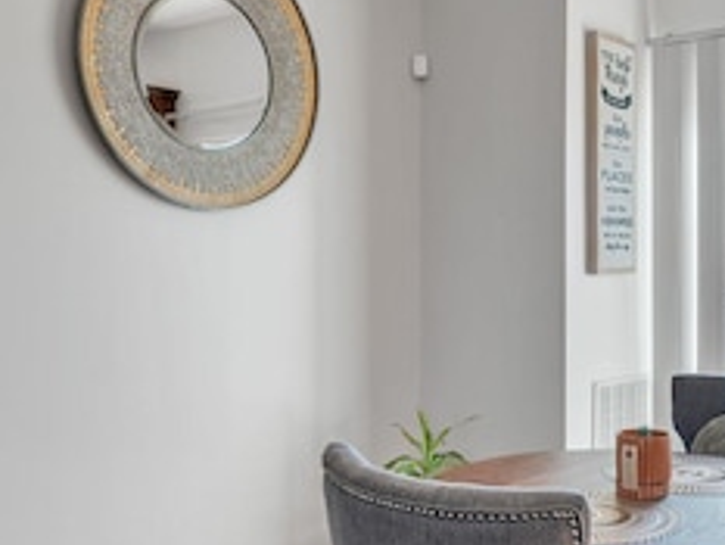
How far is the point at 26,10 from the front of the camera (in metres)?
2.70

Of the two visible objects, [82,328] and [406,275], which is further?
[406,275]

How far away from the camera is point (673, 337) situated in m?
3.58

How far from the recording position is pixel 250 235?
3233 millimetres

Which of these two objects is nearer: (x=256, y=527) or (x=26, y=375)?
(x=26, y=375)

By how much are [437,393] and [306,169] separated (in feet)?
3.29

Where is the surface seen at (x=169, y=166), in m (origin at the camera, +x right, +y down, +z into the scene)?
(-0.56, -0.32, 2.98)

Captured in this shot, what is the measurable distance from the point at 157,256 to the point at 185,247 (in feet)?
0.33

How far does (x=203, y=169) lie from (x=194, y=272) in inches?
12.6

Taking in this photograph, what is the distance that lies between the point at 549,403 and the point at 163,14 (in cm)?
180

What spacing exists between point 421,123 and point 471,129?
0.25 meters

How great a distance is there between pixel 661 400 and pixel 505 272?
0.84m

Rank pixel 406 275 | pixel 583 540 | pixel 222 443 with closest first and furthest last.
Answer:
pixel 583 540 → pixel 222 443 → pixel 406 275

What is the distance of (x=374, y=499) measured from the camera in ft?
4.63

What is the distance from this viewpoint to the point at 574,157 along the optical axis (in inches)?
132

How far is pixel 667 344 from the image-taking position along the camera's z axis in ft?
11.8

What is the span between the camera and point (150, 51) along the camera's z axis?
2.93 m

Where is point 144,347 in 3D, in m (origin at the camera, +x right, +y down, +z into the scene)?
(-0.62, 0.22, 2.96)

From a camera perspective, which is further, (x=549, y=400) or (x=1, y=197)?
(x=549, y=400)

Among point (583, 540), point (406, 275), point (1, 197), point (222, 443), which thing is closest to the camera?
point (583, 540)

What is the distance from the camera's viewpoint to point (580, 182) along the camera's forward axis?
337 cm

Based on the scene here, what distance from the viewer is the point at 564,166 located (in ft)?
10.9

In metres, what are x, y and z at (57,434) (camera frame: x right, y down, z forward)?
(-0.81, 0.44, 2.78)
